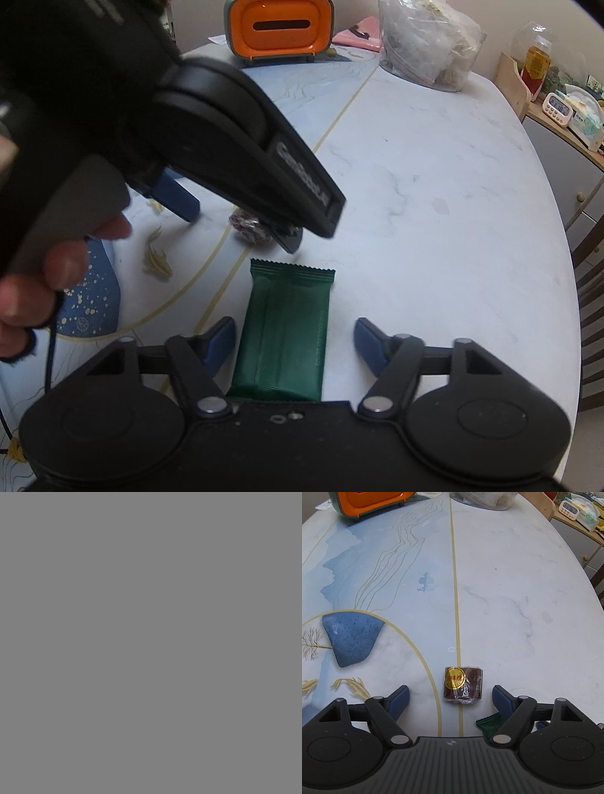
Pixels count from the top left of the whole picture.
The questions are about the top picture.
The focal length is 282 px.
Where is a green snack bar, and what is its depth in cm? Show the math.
Pixel: (285, 331)
Edges: (243, 328), (326, 339)
Span in the image = sqrt((326 - 243)^2 + (339 - 328)^2) = 84 px
Physical span: about 4.7 cm
Distance = focal length * physical span / span in the image = 282 * 4.7 / 84 = 15.8 cm
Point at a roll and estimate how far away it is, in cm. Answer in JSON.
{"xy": [247, 226], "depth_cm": 18.0}
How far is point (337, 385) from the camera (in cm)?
14.4
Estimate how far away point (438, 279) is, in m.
0.18
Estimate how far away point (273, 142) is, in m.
0.07
